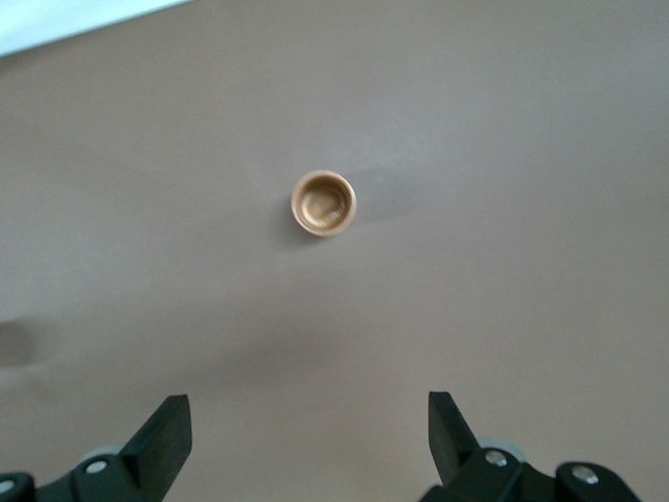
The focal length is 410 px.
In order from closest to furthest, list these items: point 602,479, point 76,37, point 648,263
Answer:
point 602,479
point 76,37
point 648,263

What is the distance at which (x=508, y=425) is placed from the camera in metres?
0.68

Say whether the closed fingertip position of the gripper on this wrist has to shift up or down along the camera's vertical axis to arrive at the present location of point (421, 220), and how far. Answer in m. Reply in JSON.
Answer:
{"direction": "up", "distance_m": 0.112}

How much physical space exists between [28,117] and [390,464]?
80.4 centimetres

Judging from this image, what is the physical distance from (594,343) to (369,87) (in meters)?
0.56

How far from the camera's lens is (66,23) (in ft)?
1.98

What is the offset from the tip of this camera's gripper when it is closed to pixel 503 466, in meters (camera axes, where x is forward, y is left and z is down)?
(-0.064, -0.052, -0.007)

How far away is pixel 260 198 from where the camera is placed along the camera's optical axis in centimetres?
63.7

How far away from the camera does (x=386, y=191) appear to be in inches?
25.26

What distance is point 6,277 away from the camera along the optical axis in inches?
25.11

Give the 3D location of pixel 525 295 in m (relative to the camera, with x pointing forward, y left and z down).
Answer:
(0.663, -0.310, 0.070)

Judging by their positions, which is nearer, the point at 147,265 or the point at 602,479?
the point at 602,479

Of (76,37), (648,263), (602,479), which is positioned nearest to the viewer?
(602,479)

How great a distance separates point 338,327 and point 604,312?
17.55 inches

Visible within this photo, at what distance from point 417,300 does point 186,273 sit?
0.38 metres

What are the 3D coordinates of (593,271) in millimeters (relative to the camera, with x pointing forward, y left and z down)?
(662, -422, 31)

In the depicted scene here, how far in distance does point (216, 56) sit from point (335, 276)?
0.38 metres

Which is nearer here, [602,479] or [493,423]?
[602,479]

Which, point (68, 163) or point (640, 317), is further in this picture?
point (640, 317)

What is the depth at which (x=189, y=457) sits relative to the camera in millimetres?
677

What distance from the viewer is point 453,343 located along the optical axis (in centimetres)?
66.8

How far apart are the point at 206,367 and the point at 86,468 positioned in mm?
594

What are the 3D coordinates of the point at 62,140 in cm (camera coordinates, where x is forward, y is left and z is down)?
(61.9, 42.5, -17.3)

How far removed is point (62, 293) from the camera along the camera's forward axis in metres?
0.64

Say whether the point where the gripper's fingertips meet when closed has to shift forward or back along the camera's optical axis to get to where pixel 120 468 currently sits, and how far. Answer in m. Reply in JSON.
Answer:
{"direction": "back", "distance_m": 0.060}

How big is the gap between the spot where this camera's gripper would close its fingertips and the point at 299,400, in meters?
0.54

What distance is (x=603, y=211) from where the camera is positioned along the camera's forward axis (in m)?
0.65
